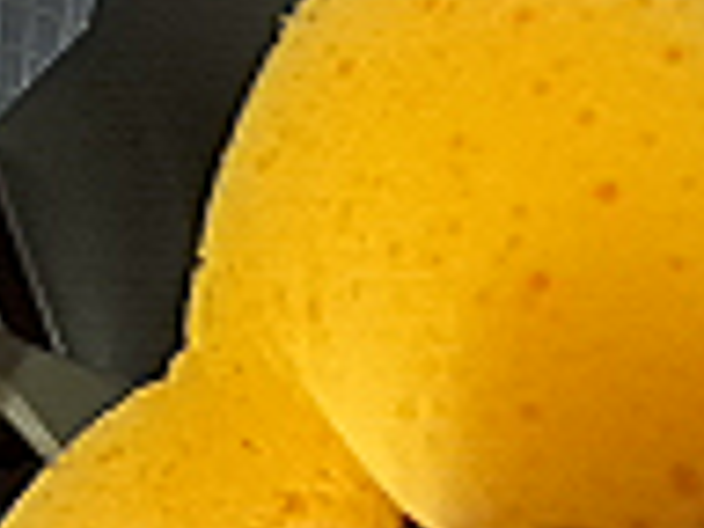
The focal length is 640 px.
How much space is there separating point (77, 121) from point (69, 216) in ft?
0.215

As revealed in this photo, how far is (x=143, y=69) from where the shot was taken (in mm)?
351

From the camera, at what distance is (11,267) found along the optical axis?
0.466 metres

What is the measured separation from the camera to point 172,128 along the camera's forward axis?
342 mm

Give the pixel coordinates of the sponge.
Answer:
[553,223]

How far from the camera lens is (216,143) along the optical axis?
1.073ft

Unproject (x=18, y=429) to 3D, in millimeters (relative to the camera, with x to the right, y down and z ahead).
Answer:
(-155, 77, 302)

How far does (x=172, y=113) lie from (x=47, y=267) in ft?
0.627

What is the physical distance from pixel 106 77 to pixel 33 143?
8.7 centimetres

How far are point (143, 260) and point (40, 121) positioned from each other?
136mm

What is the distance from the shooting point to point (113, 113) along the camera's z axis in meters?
0.413

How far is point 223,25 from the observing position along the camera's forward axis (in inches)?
12.30

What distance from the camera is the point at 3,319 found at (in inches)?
17.72

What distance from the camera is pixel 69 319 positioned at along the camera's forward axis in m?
0.453

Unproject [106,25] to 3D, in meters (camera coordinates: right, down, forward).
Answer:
(-0.141, -0.137, 0.364)
